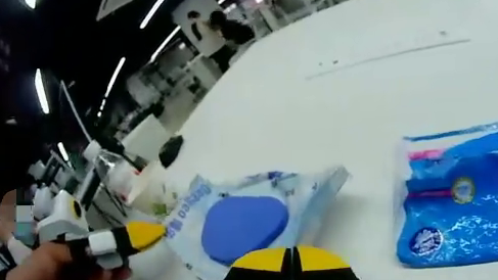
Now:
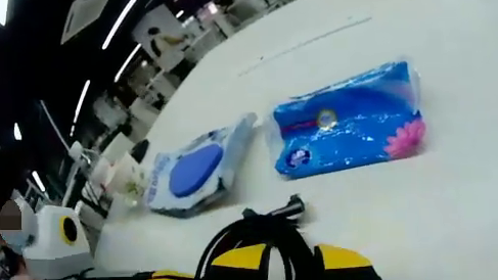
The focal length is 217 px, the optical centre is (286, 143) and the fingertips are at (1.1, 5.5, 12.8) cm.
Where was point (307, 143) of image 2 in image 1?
[436, 220]
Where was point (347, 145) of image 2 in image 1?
[483, 231]
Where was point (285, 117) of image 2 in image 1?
[417, 181]
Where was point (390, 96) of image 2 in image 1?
out of view
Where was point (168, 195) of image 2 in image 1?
[198, 249]
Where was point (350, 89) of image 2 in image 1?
[496, 156]
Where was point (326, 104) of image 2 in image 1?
[466, 171]
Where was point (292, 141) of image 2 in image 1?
[418, 214]
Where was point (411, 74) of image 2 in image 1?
out of view
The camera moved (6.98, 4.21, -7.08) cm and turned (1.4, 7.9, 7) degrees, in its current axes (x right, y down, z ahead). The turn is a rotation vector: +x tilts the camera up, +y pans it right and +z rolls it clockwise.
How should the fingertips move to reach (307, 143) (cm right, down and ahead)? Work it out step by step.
Same point in image 1: (436, 220)
Lens distortion: too large to triangulate
Depth by eye ≈ 19.3 cm
Right of the camera = (x − centre x) × depth ÷ focal length = (307 − 286) × 19.3 ÷ 217 = 1.9 cm
Down from the camera = (y − centre y) × depth ÷ focal length = (143 − 143) × 19.3 ÷ 217 = 0.0 cm
From the fingertips = (right, down, depth) − fingertips = (1.9, 0.0, 19.3) − (1.1, 5.5, 12.8) = (0.8, -5.5, 6.5) cm
If I closed now, would that point be between the fingertips? no
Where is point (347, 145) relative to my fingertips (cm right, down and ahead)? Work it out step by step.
Same point in image 1: (483, 231)
Lens distortion: too large to triangulate
Depth by eye ≈ 17.1 cm
Right of the camera = (x − centre x) × depth ÷ focal length = (347 − 286) × 17.1 ÷ 217 = 4.8 cm
Down from the camera = (y − centre y) × depth ÷ focal length = (145 − 143) × 17.1 ÷ 217 = 0.2 cm
From the fingertips = (right, down, depth) − fingertips = (4.8, 0.2, 17.1) − (1.1, 5.5, 12.8) = (3.7, -5.3, 4.3) cm
If I closed now, would that point be between the fingertips? no
